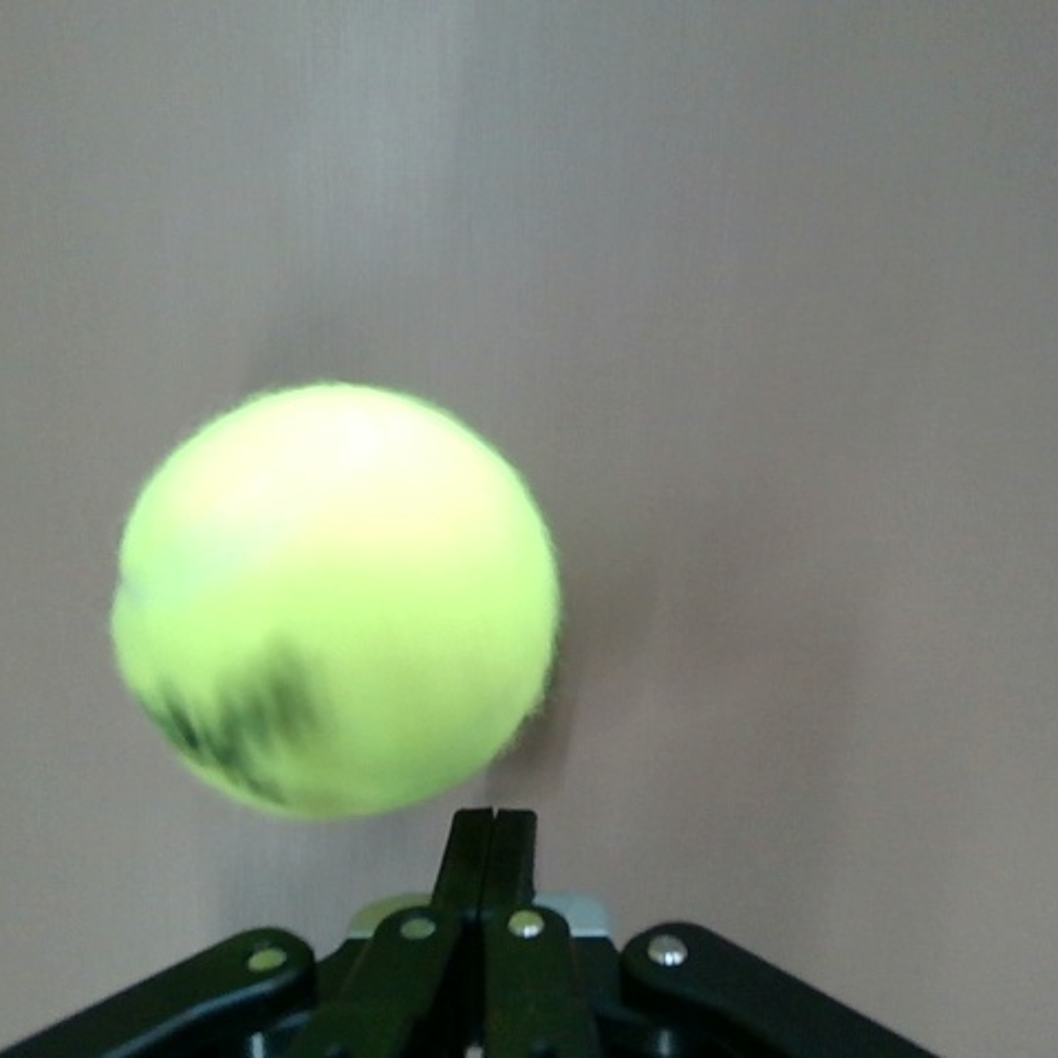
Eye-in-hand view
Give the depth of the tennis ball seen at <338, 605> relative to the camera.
The tennis ball seen at <338, 605> sits about 11.4 cm away.
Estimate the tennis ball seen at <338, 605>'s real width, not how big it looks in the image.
About 6.3 cm across.
